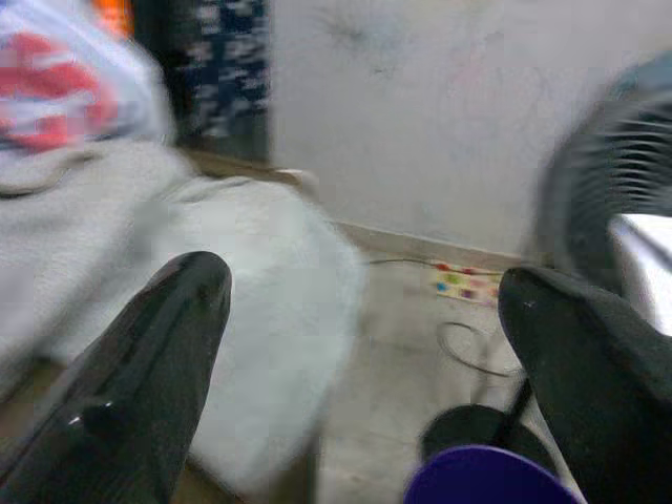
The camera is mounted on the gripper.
Pixel (236, 43) to pixel (109, 302), how far in metres? Round it. Tell me briefly.
It comes to 0.98 m.
Determine the distance from pixel (462, 403) to pixel (250, 17). Report lengths in metres. Round it. Tell me briefly.
Roughly 1.04 m.
What's the distance between pixel (512, 384) and pixel (138, 296) in metres? Round it. Tell me briefly.
It comes to 1.14 m.
